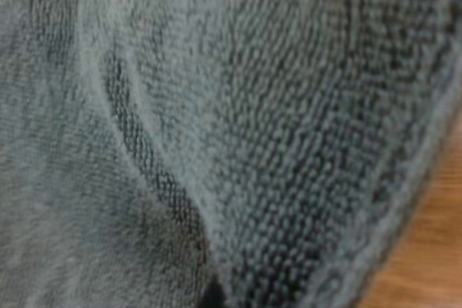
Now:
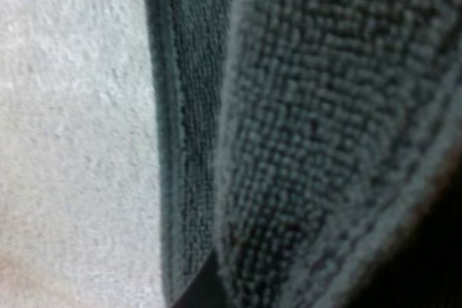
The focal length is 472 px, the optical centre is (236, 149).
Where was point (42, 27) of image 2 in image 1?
out of view
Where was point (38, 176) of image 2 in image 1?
out of view
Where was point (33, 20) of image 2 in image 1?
out of view
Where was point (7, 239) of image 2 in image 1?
out of view
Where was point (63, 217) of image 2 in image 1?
out of view
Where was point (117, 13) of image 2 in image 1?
out of view
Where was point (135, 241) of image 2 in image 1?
out of view
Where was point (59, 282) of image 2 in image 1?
out of view
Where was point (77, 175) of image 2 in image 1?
out of view
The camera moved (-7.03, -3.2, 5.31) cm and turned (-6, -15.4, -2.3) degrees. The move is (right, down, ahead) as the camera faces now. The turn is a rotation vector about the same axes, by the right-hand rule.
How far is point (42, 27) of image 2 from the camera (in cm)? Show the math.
Same point in image 1: out of view, so can't triangulate
Depth by eye ≈ 22.0 cm
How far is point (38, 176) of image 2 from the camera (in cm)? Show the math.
Same point in image 1: out of view, so can't triangulate
Depth by eye ≈ 24.9 cm
